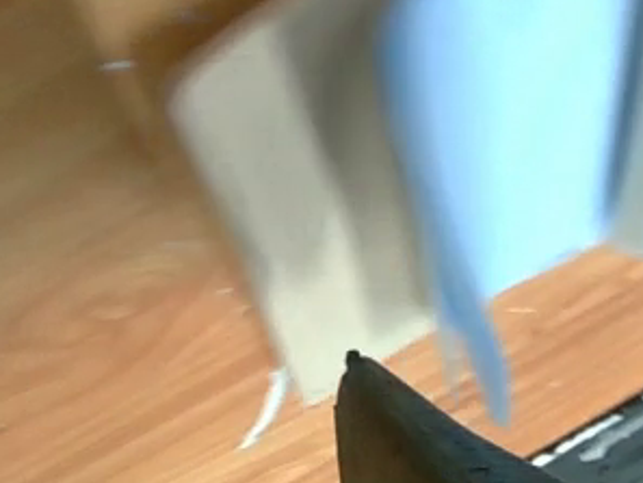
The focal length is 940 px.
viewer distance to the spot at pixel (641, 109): 16.9 centimeters
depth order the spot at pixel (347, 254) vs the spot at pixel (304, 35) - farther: the spot at pixel (347, 254)
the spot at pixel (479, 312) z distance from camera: 20.3 centimeters
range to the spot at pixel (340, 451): 14.6 centimeters
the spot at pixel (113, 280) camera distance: 15.2 centimeters
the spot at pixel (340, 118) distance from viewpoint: 15.1 centimeters
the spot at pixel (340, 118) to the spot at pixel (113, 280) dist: 4.5 centimeters
